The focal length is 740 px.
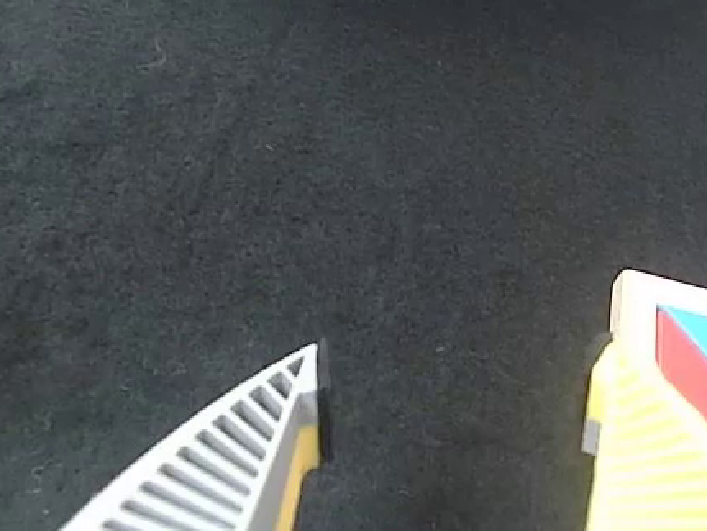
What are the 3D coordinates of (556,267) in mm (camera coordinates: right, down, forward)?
(62, 1, 227)

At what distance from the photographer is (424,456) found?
7.53 inches

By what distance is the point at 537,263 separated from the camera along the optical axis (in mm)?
227

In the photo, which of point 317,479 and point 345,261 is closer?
point 317,479

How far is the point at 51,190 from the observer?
22.1 cm

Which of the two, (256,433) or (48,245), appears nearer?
(256,433)

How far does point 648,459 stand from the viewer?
4.12 inches

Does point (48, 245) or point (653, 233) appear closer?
point (48, 245)

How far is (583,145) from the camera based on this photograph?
25.6cm

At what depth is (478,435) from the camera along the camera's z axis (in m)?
0.196

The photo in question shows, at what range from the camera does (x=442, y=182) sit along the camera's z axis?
0.785ft

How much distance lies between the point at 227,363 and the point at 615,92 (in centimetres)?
17.5

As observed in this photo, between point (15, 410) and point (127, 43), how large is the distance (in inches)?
5.25

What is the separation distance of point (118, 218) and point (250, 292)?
1.79 inches

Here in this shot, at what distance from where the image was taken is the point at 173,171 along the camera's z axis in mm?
230

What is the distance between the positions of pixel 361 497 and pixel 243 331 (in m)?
0.053

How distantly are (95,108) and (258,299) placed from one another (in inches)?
3.44

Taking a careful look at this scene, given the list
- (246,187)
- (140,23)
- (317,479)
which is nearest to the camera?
(317,479)

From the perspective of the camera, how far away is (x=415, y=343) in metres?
0.208

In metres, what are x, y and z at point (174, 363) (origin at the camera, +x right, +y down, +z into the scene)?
(-0.047, 0.025, 0.197)

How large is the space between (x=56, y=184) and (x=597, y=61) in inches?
7.79

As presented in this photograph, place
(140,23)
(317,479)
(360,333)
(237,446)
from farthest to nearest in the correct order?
(140,23), (360,333), (317,479), (237,446)

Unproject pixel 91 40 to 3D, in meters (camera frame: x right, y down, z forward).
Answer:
(-0.090, -0.078, 0.257)
